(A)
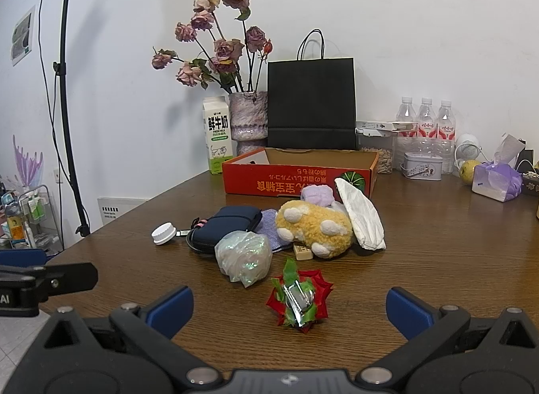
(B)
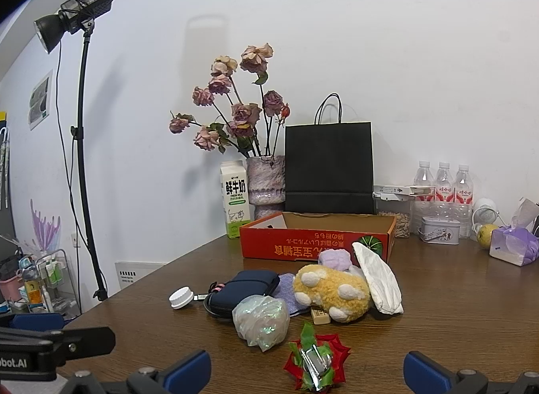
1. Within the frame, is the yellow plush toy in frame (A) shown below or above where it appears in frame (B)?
above
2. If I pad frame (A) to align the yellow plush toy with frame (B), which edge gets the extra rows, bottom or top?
top
